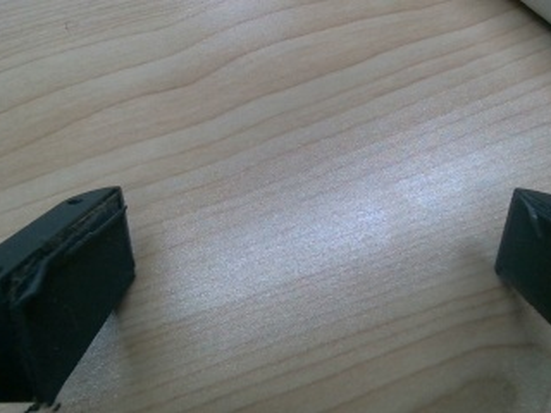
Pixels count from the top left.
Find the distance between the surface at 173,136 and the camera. 0.114 meters
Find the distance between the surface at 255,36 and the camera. 0.129 meters
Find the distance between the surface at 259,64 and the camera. 0.124 meters
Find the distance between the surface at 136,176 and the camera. 0.109 meters
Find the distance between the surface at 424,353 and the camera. 0.089 meters
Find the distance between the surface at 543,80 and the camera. 0.120 meters
